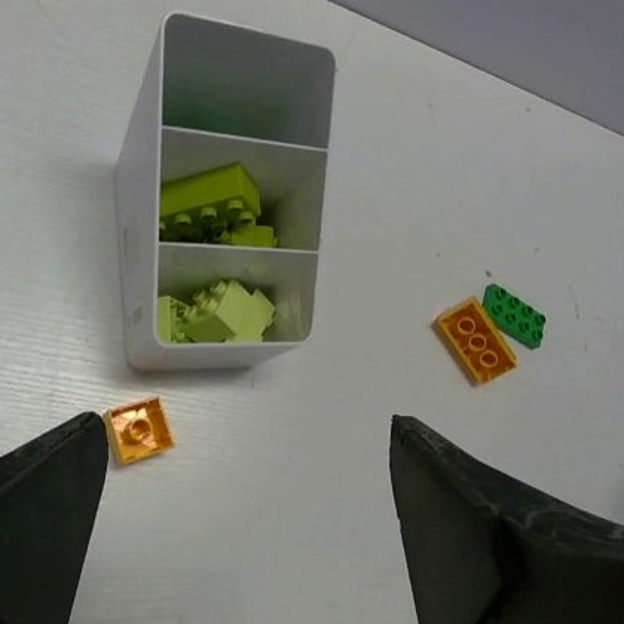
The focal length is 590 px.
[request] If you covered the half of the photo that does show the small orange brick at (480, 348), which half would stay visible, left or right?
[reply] left
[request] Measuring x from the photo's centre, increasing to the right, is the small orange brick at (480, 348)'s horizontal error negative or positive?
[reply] positive
